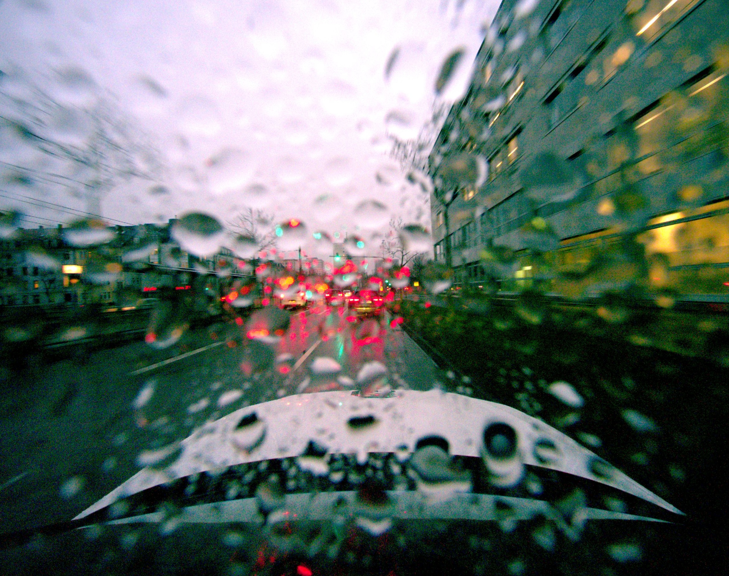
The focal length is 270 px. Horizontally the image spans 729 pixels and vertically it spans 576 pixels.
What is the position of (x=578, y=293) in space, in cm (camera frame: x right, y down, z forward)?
(959, 34, 1254)

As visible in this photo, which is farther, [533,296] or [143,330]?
[533,296]

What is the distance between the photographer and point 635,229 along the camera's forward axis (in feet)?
31.1

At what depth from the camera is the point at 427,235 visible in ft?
75.5

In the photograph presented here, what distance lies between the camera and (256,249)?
72.4ft

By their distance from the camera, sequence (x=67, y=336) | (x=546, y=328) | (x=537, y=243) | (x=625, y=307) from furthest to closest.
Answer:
(x=537, y=243)
(x=625, y=307)
(x=67, y=336)
(x=546, y=328)

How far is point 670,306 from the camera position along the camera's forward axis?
8.46m

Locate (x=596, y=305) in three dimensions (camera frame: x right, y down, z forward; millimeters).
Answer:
(9069, 737, 10902)

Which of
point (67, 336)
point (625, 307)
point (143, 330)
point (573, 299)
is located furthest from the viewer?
point (573, 299)

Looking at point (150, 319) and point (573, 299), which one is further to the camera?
point (573, 299)

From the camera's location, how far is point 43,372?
5436 mm

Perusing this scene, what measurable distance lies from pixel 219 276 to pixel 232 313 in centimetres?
265

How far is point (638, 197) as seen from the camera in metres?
9.36

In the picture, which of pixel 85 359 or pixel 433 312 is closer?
pixel 85 359

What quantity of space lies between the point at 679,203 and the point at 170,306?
720 inches

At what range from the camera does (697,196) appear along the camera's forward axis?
7.73 m

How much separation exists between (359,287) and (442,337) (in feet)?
21.6

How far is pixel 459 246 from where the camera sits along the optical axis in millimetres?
27271

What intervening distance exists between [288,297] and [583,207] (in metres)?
19.3

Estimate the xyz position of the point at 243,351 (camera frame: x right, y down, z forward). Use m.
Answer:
(-3.27, 1.68, 7.09)

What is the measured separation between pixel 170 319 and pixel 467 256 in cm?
2263

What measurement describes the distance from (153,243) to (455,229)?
221 feet

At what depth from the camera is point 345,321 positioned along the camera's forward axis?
13.2 metres
